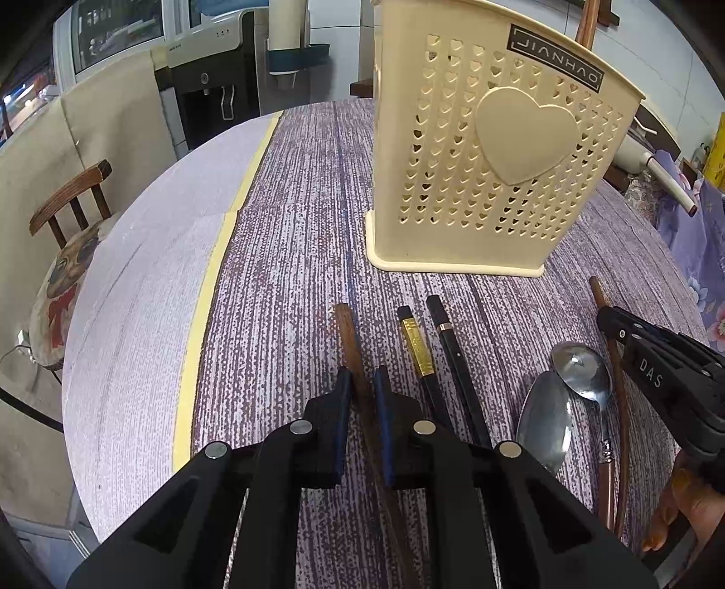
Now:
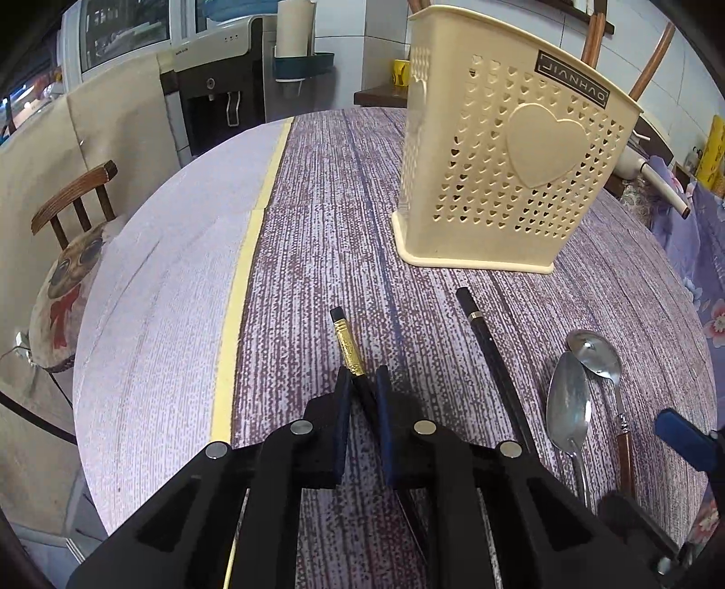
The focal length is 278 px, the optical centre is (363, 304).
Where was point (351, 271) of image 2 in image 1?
[315, 277]
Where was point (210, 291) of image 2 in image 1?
[179, 298]
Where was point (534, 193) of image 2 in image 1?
[515, 190]
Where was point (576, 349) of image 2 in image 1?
[560, 364]
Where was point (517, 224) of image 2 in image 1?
[497, 225]
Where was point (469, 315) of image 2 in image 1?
[438, 326]
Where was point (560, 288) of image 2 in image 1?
[550, 294]
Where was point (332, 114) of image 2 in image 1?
[323, 107]
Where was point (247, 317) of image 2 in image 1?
[211, 326]
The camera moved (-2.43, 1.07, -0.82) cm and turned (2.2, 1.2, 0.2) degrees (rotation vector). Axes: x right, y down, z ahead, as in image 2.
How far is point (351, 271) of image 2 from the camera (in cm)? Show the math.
Match in image 1: (315, 277)
Lens distortion: small
With the camera's turn undone = (315, 277) rotated by (-2.2, -1.2, -0.2) degrees = (309, 288)
Disparity in x = 309 - 351 = -42 px
Pixels from centre = 309 - 363 = -54 px
Depth = (focal length * move right - pixels from centre * move ahead) / disparity = (278 * (-2.43) - (-54) * (-0.82)) / (-42) = (-675.54 - 44.28) / (-42) = -719.82 / (-42) = 17.1 cm
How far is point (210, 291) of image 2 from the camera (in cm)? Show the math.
Match in image 1: (179, 298)
Lens distortion: too large to triangulate
Depth: about 15.5 cm
